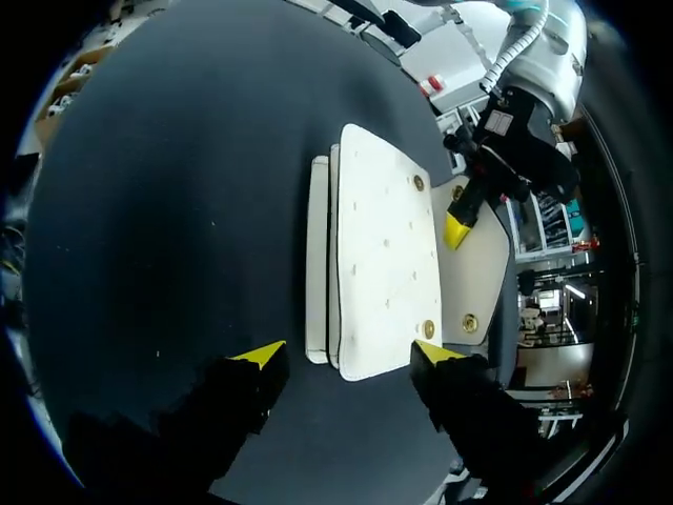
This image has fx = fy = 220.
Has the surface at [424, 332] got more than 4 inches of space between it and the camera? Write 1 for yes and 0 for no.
1
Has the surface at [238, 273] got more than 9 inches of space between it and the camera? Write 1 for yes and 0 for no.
0
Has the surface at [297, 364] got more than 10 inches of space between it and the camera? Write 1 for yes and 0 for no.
0
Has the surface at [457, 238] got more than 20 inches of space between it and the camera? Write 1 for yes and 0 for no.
0
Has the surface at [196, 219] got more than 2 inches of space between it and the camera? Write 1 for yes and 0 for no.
1
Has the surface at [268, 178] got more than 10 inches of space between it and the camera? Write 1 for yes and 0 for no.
0
